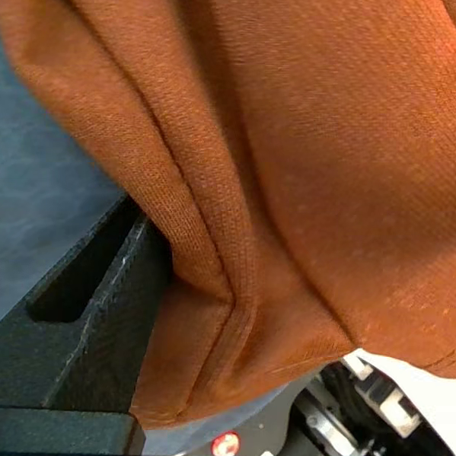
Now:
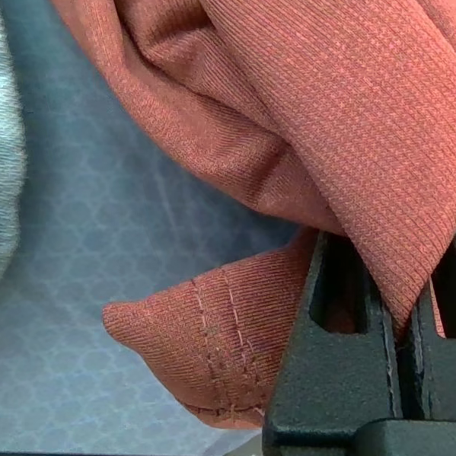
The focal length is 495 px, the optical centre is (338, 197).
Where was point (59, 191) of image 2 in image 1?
out of view
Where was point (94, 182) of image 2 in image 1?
[14, 93]
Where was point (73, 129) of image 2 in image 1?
out of view
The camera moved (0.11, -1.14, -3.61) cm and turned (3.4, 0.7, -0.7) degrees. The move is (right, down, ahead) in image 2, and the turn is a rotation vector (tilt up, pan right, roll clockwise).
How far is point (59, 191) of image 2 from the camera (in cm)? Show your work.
Same point in image 1: out of view, so can't triangulate
Estimated depth ~ 12.7 cm
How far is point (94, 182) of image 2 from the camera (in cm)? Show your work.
Same point in image 1: (14, 93)
Lens distortion: small
Corrected for the turn = (14, 93) rotated by (-3.4, -0.7, 0.7) degrees = (10, 119)
Disparity in x = 10 - 94 = -84 px
Pixels from centre = 10 - 338 = -328 px
Depth = (focal length * move right - pixels from centre * move ahead) / disparity = (495 * 0.11 - (-328) * (-3.61)) / (-84) = (54.45 - 1184.08) / (-84) = -1129.63 / (-84) = 13.4 cm
